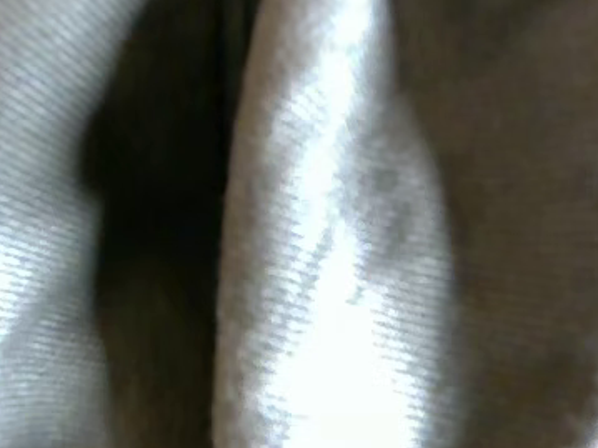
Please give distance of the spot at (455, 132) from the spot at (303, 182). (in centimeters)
2.3 centimeters
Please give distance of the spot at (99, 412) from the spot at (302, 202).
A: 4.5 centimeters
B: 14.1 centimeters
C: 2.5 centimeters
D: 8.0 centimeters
A: 4.5 centimeters
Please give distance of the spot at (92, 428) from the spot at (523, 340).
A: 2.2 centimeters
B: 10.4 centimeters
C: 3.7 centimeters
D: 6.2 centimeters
D: 6.2 centimeters
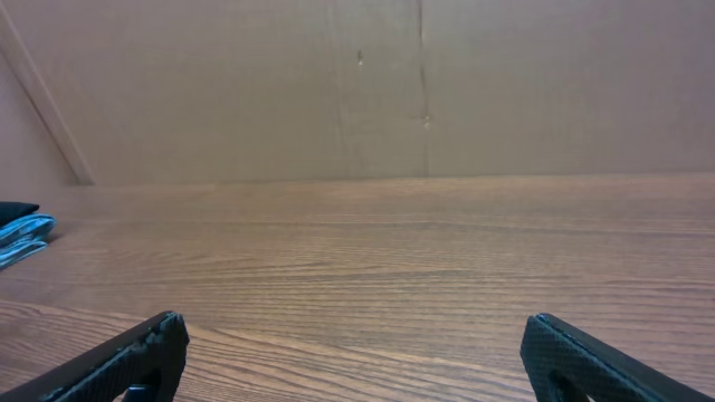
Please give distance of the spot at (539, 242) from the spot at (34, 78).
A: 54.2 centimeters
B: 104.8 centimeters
B: 104.8 centimeters
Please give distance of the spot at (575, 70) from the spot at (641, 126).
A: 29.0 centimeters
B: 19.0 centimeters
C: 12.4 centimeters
C: 12.4 centimeters
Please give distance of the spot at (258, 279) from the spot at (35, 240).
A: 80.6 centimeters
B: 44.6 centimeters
B: 44.6 centimeters
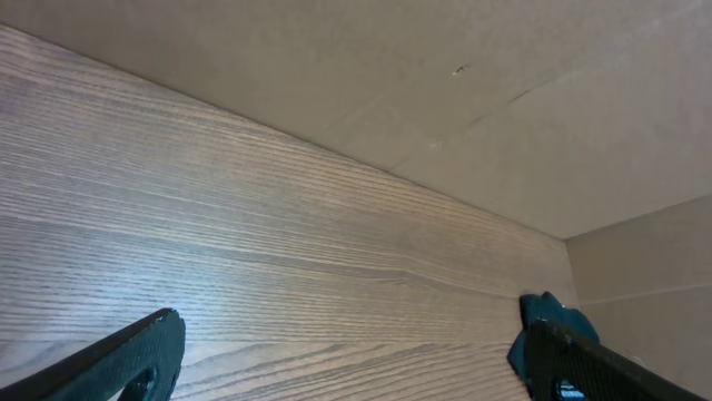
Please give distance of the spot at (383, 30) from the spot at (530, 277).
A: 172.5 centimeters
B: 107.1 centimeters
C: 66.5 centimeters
C: 66.5 centimeters
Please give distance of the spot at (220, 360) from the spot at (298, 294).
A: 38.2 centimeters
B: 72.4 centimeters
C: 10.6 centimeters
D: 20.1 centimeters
C: 10.6 centimeters
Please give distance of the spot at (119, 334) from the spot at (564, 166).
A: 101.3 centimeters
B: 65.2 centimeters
B: 65.2 centimeters
